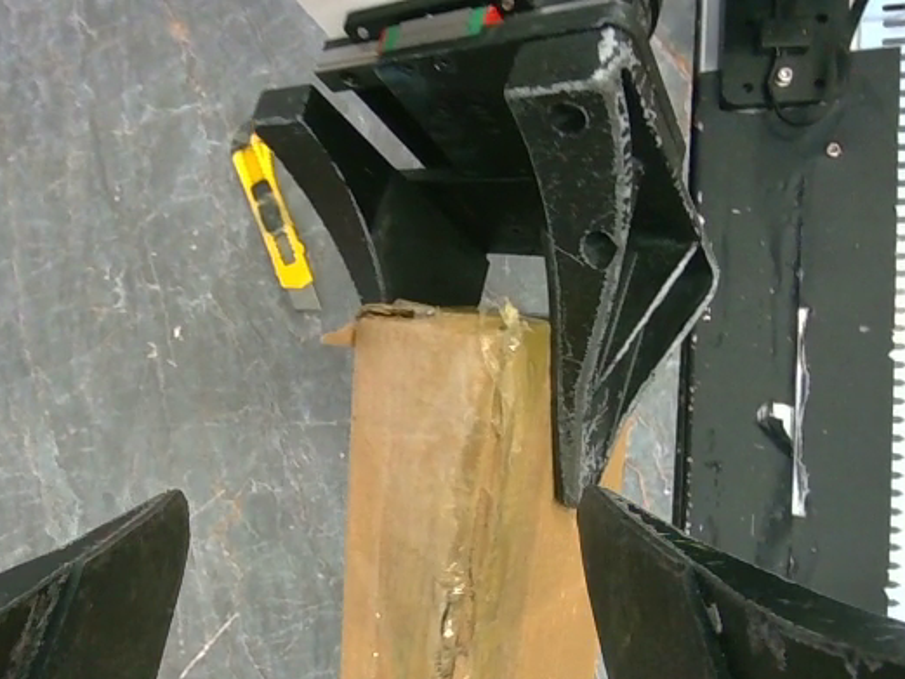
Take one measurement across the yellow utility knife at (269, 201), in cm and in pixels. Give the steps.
Actual size ≈ 14.2 cm
Edge pixels: (243, 133), (310, 310)
Size in pixels = √((310 - 243)² + (310 - 133)²) = 189 px
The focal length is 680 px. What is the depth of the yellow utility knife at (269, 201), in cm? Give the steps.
Depth = focal length · actual size / size in pixels = 680 · 14.2 / 189 = 51.1 cm
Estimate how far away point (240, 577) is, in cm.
48.9
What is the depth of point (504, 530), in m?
0.17
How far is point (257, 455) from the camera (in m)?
0.49
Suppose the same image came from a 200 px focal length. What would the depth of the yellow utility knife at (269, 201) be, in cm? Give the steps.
Depth = focal length · actual size / size in pixels = 200 · 14.2 / 189 = 15.0 cm
